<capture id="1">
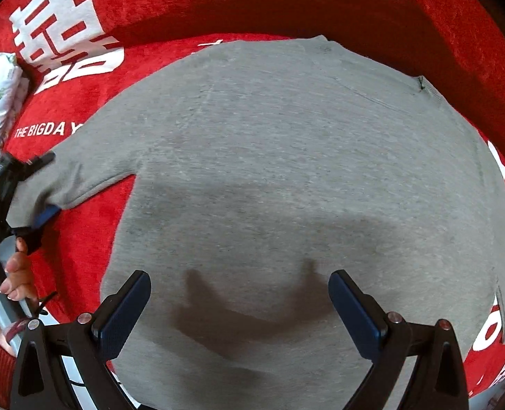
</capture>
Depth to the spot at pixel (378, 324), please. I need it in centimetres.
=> 6.3 cm
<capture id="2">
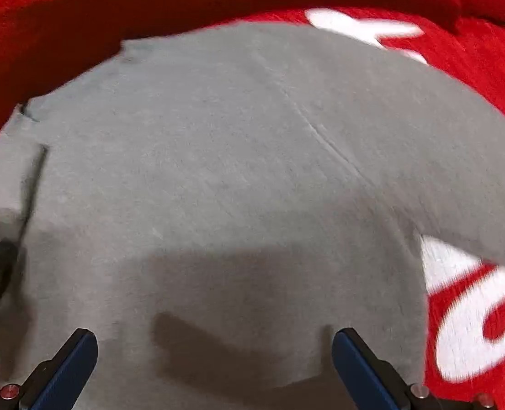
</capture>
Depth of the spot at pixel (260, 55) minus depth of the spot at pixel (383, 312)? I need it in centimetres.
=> 5.2 cm
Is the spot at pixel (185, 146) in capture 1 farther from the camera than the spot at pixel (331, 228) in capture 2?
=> yes
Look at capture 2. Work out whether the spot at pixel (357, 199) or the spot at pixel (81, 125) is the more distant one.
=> the spot at pixel (81, 125)
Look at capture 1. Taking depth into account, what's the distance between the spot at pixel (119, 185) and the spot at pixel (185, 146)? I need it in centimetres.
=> 8.1 cm
